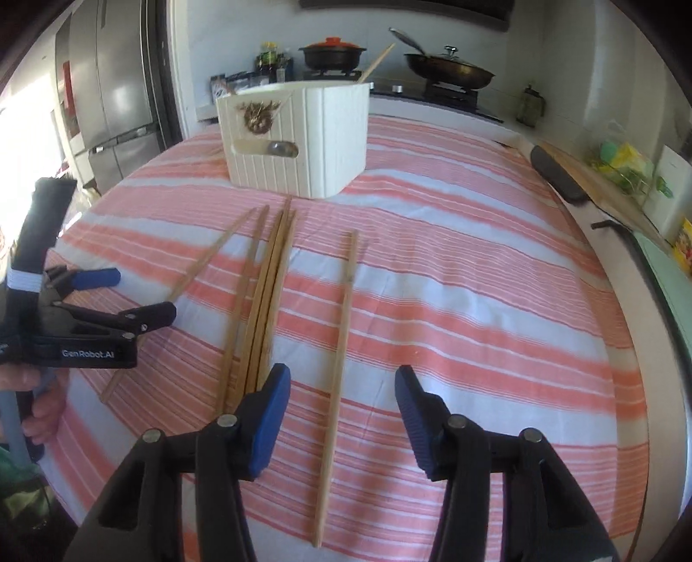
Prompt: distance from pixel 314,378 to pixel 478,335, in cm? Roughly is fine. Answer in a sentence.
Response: Pixel 314,378 and pixel 478,335 are 12 centimetres apart.

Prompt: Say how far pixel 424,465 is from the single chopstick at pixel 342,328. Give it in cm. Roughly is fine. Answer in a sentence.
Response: The estimated distance from the single chopstick at pixel 342,328 to pixel 424,465 is 11 centimetres.

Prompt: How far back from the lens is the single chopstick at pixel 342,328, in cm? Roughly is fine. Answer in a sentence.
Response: The distance from the camera to the single chopstick at pixel 342,328 is 17 centimetres.

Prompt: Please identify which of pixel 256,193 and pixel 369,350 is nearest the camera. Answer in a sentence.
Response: Of the two, pixel 256,193 and pixel 369,350, the one nearest the camera is pixel 369,350.

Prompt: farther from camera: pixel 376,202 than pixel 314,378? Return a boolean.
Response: True

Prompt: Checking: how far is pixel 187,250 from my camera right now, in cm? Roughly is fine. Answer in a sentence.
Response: Pixel 187,250 lies at roughly 22 centimetres from the camera.

